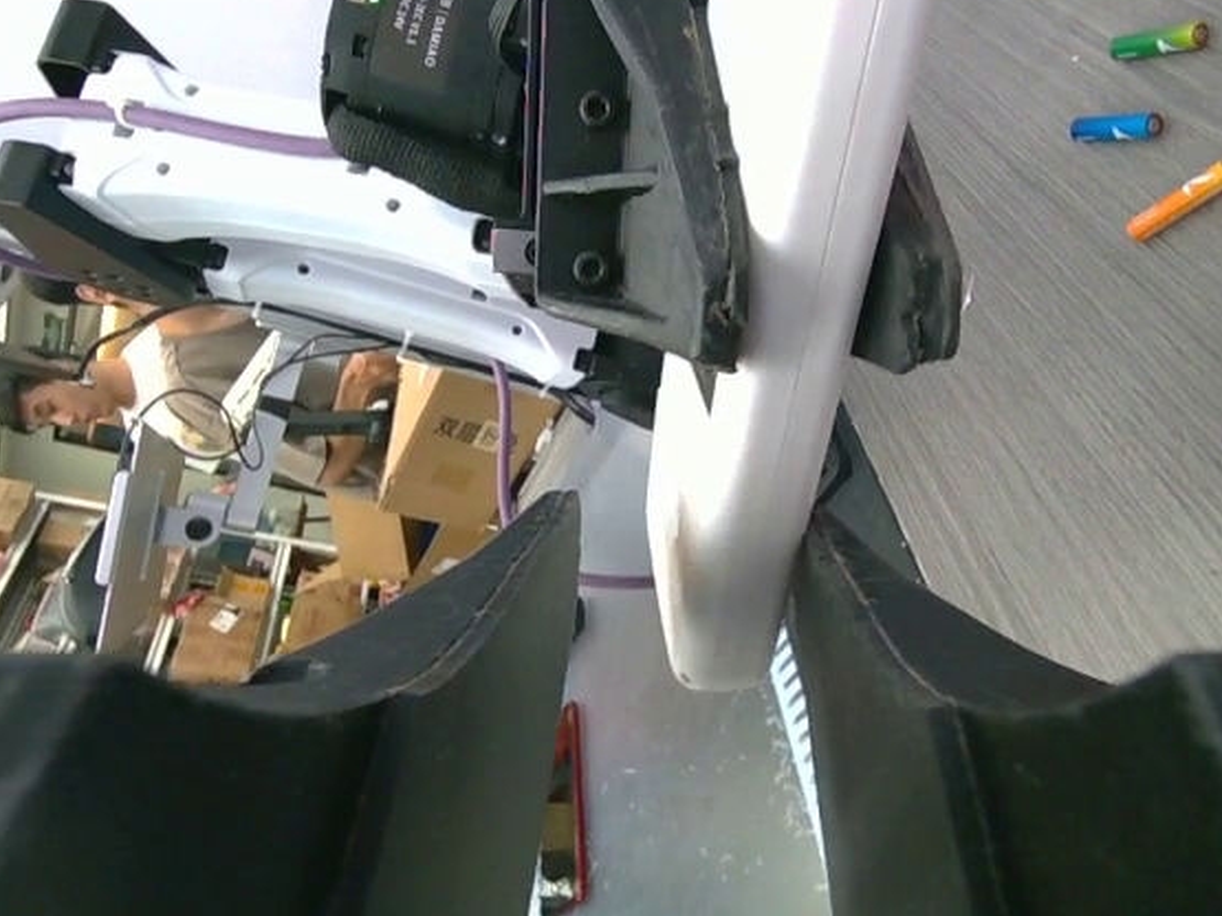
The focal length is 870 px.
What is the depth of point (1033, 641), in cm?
35.1
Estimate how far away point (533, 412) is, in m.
0.952
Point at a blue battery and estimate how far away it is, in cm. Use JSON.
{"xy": [1108, 126], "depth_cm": 37.3}
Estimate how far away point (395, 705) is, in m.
0.057
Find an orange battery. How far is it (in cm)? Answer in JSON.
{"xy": [1220, 175], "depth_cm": 32.1}
